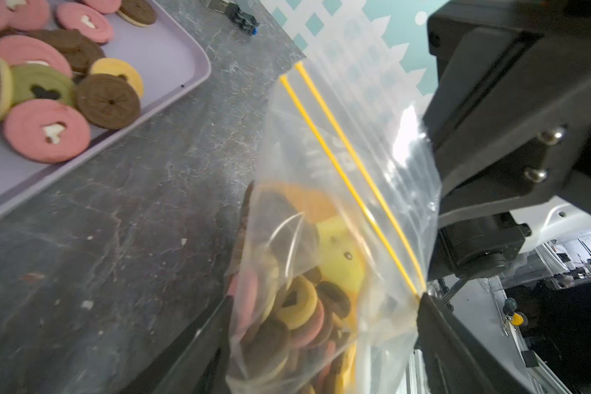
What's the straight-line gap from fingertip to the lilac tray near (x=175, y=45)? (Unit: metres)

Around 0.26 metres

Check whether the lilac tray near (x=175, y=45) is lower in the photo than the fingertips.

No

